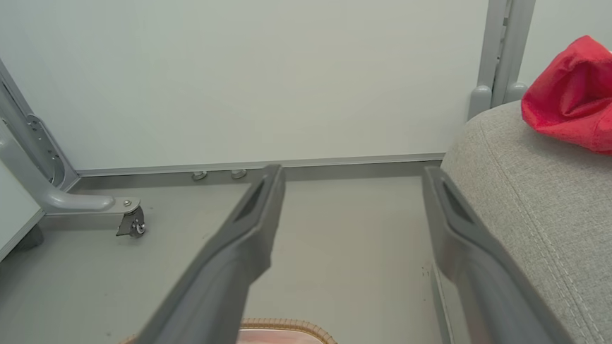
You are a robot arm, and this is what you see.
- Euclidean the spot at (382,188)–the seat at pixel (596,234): 0.583 m
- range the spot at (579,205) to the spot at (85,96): 0.930 m
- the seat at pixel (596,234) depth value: 0.227 m
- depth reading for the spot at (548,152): 0.302 m
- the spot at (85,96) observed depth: 0.835 m
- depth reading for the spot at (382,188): 0.810 m
